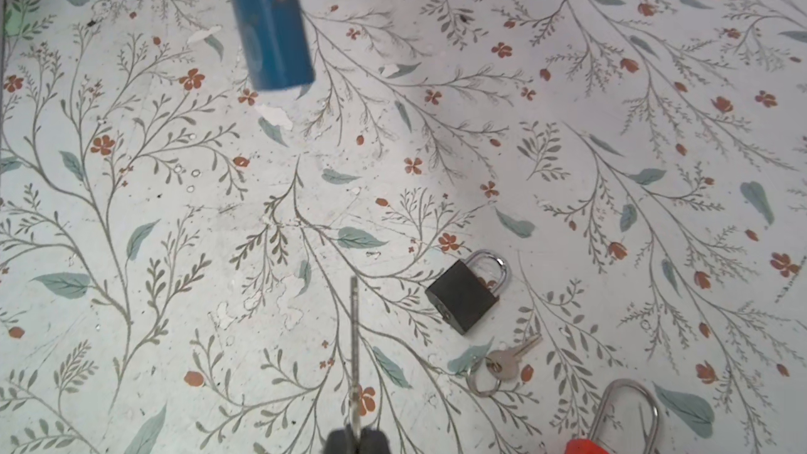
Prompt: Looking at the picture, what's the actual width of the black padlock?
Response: approximately 31 mm

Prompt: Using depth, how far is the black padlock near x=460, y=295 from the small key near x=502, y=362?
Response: approximately 41 mm

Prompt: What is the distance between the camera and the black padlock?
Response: approximately 245 mm

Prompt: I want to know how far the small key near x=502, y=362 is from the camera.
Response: approximately 237 mm

